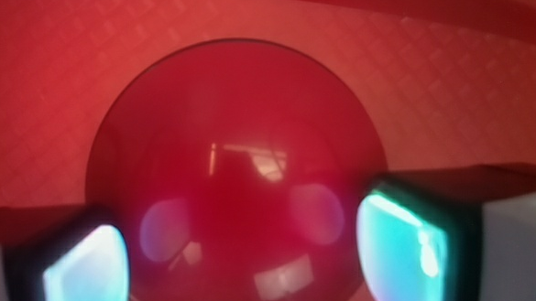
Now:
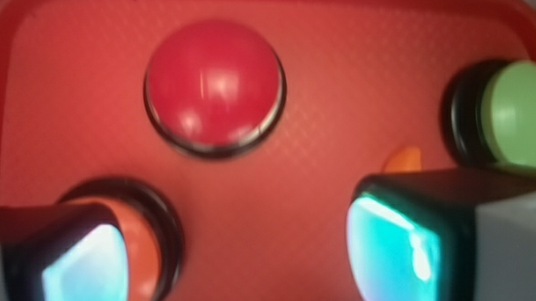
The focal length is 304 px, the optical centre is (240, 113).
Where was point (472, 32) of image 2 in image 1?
out of view
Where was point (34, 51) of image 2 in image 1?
out of view
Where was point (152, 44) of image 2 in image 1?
[123, 73]
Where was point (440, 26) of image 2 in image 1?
out of view
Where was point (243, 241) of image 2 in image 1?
out of view
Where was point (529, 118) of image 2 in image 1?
out of view
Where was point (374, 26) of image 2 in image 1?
[525, 76]
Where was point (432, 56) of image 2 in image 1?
out of view
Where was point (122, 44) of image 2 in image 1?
[66, 68]
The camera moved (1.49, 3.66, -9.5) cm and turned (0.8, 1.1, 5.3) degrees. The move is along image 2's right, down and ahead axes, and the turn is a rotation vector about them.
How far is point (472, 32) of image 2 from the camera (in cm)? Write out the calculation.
Same point in image 1: out of view, so can't triangulate
Estimated depth ≈ 20.7 cm
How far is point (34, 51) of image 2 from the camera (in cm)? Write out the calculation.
Same point in image 1: out of view, so can't triangulate
Estimated depth ≈ 19.1 cm
